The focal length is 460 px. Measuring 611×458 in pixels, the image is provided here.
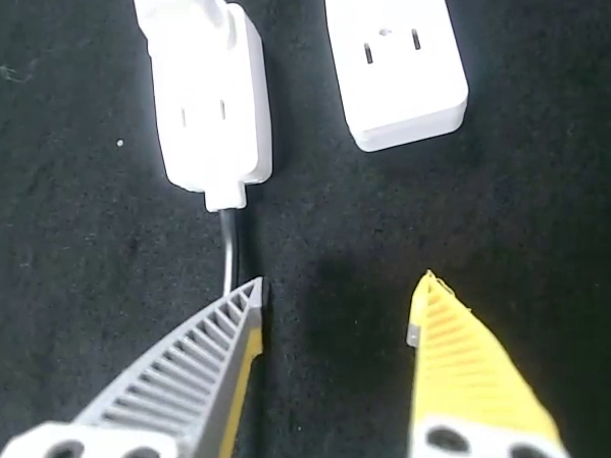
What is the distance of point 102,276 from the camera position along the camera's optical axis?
0.492 ft

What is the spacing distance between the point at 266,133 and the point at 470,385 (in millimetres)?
82

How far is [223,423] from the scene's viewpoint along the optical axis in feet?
0.294

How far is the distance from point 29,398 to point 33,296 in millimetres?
33

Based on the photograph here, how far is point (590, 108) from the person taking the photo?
0.126 m

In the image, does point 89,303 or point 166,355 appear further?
point 89,303

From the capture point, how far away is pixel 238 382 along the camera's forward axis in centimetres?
10.1

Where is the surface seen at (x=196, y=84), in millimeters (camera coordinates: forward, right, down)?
(126, -30, -40)

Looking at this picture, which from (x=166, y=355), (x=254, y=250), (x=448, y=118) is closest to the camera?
(x=166, y=355)

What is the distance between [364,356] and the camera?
133mm

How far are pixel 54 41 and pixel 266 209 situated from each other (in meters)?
0.100

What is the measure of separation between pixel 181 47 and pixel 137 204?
5.4cm

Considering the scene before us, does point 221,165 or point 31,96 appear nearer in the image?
point 221,165

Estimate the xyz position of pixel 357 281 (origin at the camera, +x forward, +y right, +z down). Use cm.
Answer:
(13.5, 1.5, 1.5)

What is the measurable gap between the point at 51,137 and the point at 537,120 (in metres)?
0.154

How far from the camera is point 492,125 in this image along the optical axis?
131 millimetres

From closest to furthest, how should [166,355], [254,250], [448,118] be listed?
[166,355], [448,118], [254,250]

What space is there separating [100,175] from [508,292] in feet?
0.427

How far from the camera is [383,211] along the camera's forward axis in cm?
13.5

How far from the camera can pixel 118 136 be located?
153 millimetres

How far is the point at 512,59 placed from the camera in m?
0.131

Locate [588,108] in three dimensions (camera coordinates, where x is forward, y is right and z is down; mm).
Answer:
(127, 76, -32)
